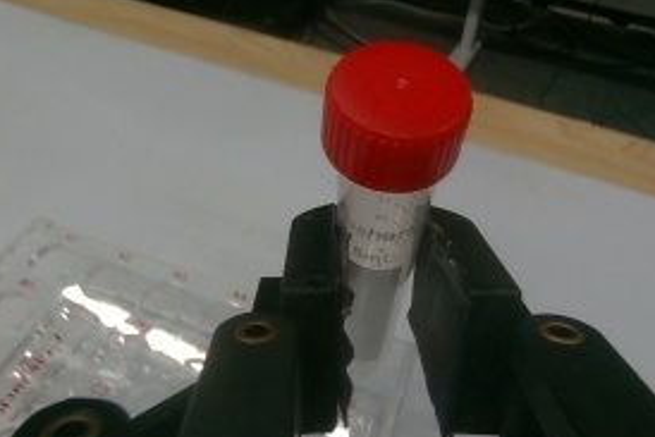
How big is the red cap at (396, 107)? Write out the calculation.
Physical size ≈ 1.8 cm
Edge pixels: (396, 44), (396, 192)
Apparent size = 192 - 44 = 148 px
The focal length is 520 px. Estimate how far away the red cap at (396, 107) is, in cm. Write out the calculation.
Depth = focal length * physical size / apparent size = 520 * 1.8 / 148 = 6.3 cm
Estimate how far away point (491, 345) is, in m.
0.073
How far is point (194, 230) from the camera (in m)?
0.300
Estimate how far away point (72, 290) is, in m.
0.185
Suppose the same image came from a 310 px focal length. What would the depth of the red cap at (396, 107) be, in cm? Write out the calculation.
Depth = focal length * physical size / apparent size = 310 * 1.8 / 148 = 3.8 cm
